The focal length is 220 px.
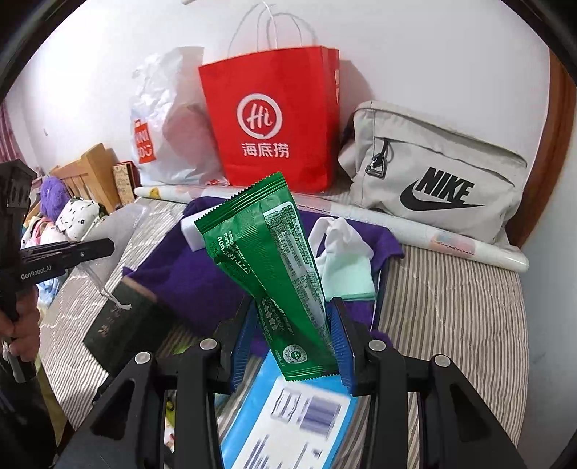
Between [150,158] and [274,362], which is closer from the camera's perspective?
[274,362]

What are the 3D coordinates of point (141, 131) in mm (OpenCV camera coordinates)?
(-316, -227, 370)

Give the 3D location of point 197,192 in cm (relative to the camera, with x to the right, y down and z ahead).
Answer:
(-18.0, -8.4, 41.4)

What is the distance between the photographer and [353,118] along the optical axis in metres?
0.341

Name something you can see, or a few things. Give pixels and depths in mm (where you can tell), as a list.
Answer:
- dark book [121,321]: 194 mm
- blue box [285,416]: 132 mm
- white sponge block [192,231]
- red paper bag [274,118]: 336 mm
- green foil packet [267,260]: 102 mm
- grey Nike bag [438,176]: 268 mm

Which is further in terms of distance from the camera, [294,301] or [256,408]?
[256,408]

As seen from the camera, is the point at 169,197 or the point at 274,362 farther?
the point at 169,197

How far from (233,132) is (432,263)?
41.1 centimetres

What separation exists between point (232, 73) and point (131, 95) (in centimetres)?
26.9

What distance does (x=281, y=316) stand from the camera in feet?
0.355

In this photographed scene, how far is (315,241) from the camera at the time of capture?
0.946ft

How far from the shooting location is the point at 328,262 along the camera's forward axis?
0.855 ft

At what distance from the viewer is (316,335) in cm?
10.9

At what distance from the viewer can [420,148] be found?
271 mm

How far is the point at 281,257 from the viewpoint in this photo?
0.101m

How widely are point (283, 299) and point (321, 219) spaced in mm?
179

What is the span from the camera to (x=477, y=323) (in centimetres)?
20.9

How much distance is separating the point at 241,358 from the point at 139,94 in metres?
0.531
